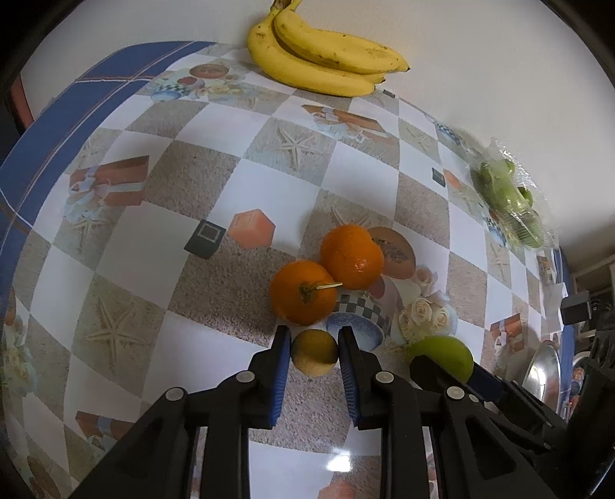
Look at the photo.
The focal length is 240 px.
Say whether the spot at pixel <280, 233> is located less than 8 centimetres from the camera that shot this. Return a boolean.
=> False
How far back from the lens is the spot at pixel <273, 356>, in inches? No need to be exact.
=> Roughly 4 inches.
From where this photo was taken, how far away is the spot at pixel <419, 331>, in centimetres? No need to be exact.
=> 17 centimetres or so.
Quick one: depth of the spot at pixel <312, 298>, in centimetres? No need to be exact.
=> About 12 centimetres from the camera.
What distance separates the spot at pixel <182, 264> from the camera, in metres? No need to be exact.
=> About 0.13 metres from the camera.
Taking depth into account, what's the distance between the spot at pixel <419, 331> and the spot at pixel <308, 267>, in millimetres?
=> About 106 millimetres, straight-line.
